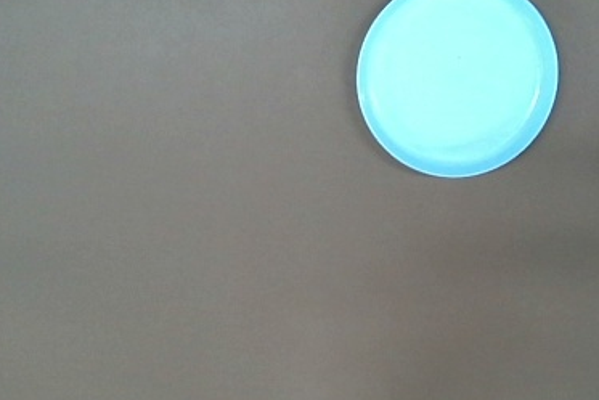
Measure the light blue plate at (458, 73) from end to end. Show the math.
True span ≈ 18.3 cm
Edges: (385, 148), (530, 3)
Span in pixels = √((530 − 385)² + (148 − 3)²) = 205 px
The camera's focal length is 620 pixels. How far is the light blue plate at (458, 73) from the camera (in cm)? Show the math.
Depth = focal length × true span / span in pixels = 620 × 18.3 / 205 = 55.3 cm
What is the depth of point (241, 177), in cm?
62.9
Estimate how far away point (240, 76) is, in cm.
60.5
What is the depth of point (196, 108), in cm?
61.5
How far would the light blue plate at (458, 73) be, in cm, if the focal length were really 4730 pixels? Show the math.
Depth = focal length × true span / span in pixels = 4730 × 18.3 / 205 = 422.2 cm
